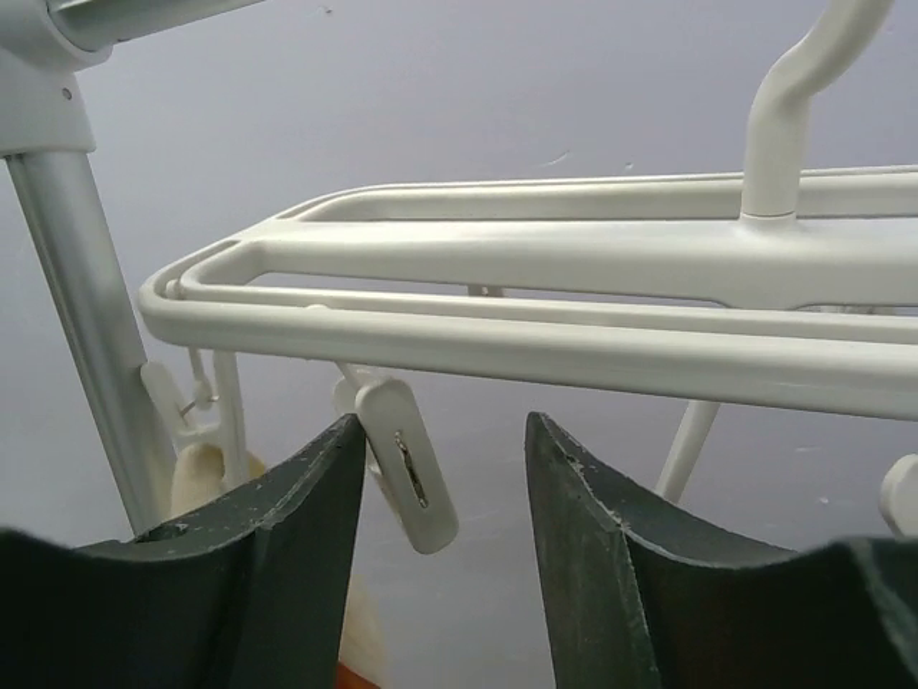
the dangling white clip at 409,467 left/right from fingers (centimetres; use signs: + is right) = -0.9
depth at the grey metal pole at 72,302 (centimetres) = 16.2
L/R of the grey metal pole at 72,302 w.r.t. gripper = left
